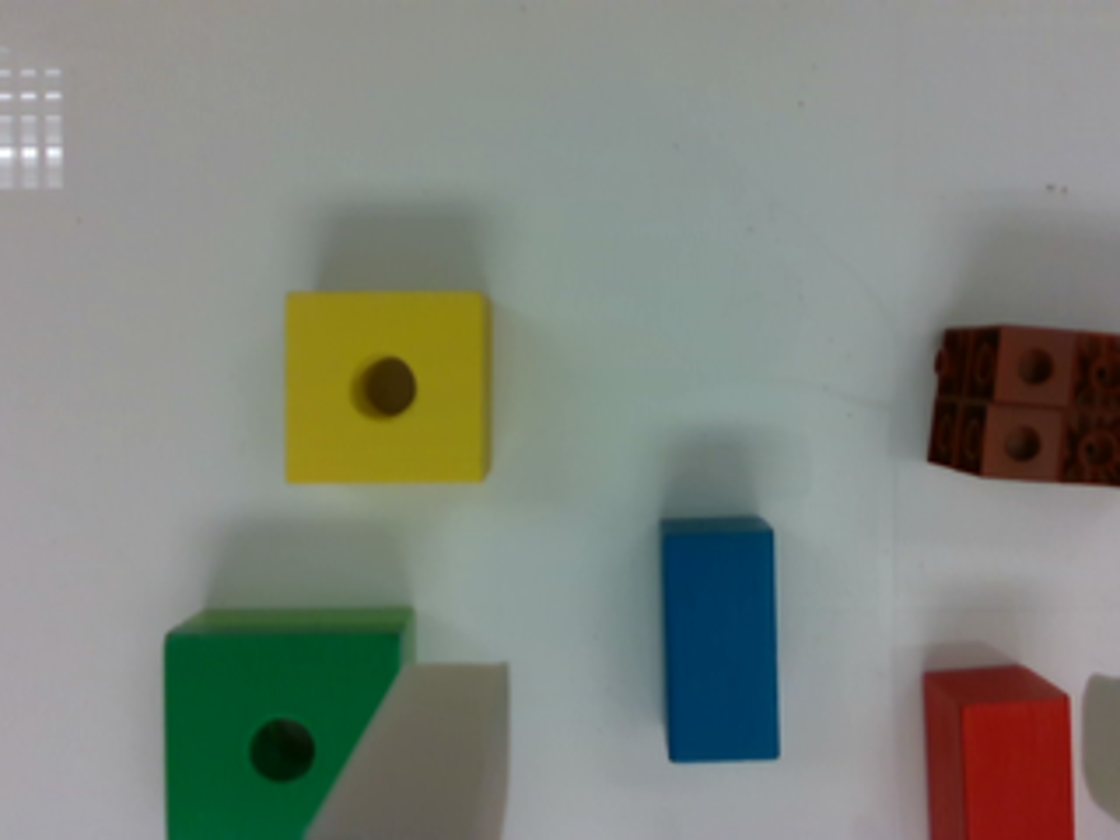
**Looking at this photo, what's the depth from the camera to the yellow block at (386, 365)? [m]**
0.292 m

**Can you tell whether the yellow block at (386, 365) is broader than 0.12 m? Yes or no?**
no

